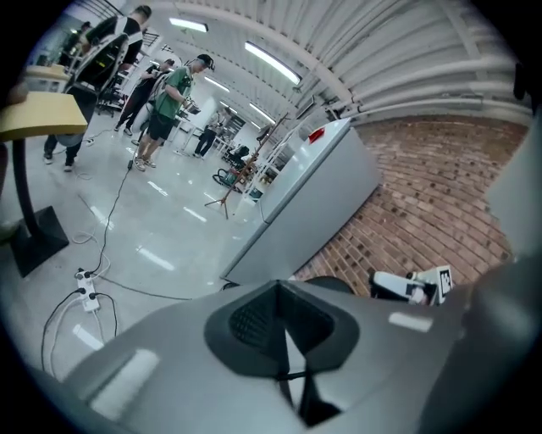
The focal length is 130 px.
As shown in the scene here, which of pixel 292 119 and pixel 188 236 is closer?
pixel 188 236

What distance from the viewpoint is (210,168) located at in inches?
121.52

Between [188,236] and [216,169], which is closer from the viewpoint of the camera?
[188,236]

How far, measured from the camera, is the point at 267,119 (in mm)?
3900

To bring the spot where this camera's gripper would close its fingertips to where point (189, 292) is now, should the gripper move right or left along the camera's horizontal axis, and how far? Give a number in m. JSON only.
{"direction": "left", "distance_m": 0.560}

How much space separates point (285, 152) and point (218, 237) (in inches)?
63.70

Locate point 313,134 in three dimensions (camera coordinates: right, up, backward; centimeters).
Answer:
(28.7, 61.6, -84.0)

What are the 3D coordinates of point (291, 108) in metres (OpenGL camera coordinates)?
(0.451, 2.994, -2.887)

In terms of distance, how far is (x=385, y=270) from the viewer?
1.736ft

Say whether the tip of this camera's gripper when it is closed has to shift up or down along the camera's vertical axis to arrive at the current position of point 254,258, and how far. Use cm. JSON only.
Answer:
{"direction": "down", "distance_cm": 25.3}

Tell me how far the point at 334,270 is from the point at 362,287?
8.75 inches

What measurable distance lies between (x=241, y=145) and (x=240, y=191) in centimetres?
242.0

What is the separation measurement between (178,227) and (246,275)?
769mm

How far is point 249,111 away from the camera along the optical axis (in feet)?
12.619

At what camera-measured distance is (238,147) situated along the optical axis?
4314mm

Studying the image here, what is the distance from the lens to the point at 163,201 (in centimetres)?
113.9

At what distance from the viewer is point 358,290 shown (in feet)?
1.935

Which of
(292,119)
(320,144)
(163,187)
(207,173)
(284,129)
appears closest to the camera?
(320,144)

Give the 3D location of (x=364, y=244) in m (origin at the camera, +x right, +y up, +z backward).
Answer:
(0.575, -0.180, -0.719)

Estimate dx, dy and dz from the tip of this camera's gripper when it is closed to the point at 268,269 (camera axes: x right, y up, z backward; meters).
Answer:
(-0.065, -0.367, -0.853)

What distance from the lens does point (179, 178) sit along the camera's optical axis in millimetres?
1699

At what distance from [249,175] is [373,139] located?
329.3 cm

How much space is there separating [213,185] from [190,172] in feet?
1.733

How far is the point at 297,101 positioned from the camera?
2.509 meters

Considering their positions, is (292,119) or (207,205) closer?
(207,205)

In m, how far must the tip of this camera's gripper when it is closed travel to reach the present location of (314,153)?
0.754

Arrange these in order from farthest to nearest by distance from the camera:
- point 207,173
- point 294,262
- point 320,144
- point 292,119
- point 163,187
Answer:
point 292,119
point 207,173
point 163,187
point 294,262
point 320,144
